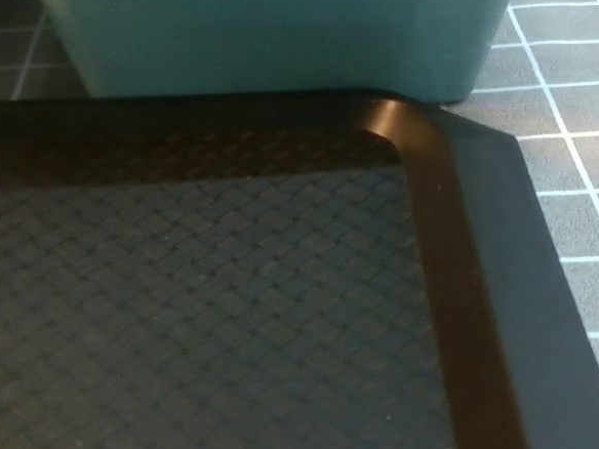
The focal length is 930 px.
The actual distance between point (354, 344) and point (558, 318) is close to 0.069 meters.
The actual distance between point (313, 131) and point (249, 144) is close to 0.027 meters.
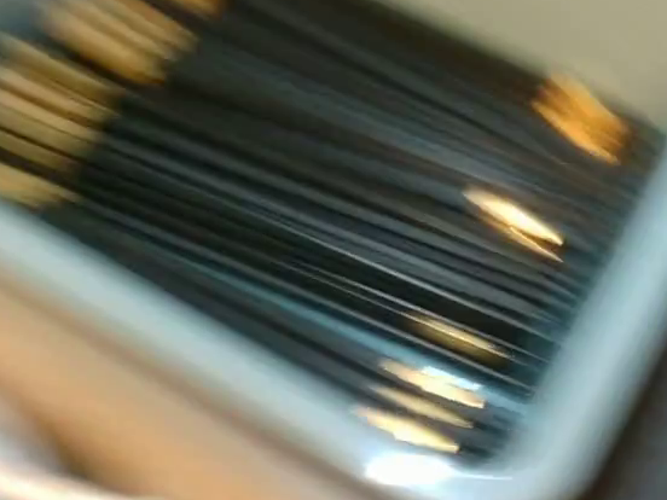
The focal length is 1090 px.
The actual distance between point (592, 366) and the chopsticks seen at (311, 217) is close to 0.151 meters.
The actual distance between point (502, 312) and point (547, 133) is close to 0.079 meters.
